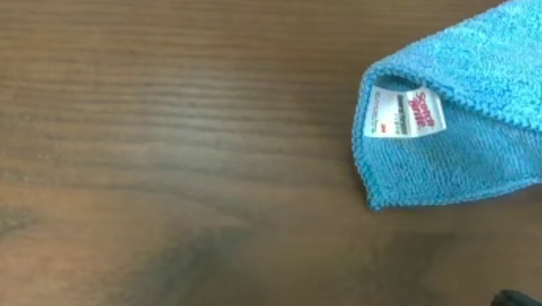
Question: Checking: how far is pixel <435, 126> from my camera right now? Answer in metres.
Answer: 0.206 metres.

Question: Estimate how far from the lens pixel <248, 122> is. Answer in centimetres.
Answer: 21.1 centimetres.

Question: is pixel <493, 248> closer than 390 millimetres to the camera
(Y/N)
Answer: Y.

